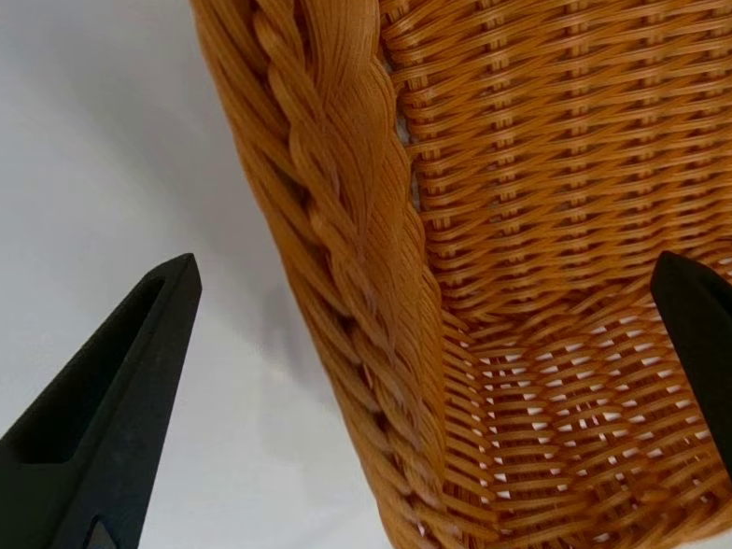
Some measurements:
Q1. what is distance between pixel (583, 207) and pixel (374, 46)
Report lengths in mm.
A1. 91

Q2. Please compute the straight-line distance between pixel (528, 399) and pixel (256, 50). Report lengths in mm.
A2. 150

Q3. Give the depth of pixel (211, 260) relative to the camera. Report lengths in mm.
A3. 194

Q4. How far does the camera sit from pixel (374, 46) in mm?
A4. 159

Q5. Depth of pixel (256, 50) from the viewer in mm?
A5. 87

